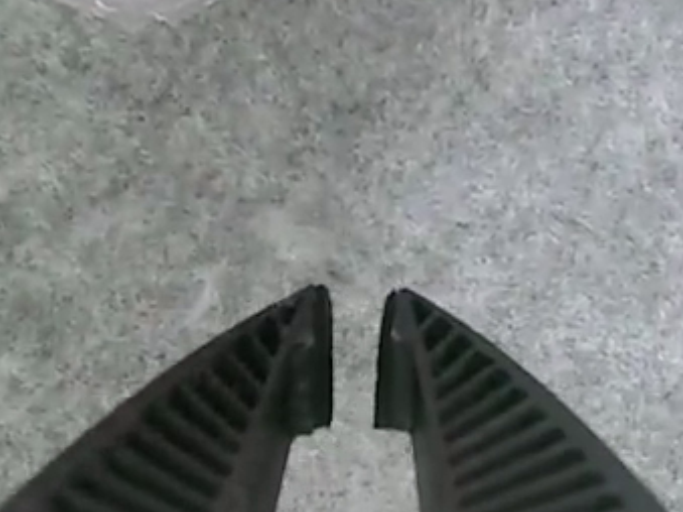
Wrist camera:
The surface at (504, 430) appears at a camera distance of ten centimetres.
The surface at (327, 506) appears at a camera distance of nineteen centimetres.
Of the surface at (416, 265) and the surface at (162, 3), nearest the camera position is the surface at (162, 3).
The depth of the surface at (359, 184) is eighteen centimetres.
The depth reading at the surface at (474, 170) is eighteen centimetres.
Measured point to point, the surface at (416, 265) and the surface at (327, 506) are five centimetres apart.
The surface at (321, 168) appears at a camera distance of eighteen centimetres.
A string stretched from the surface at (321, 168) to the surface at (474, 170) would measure three centimetres.
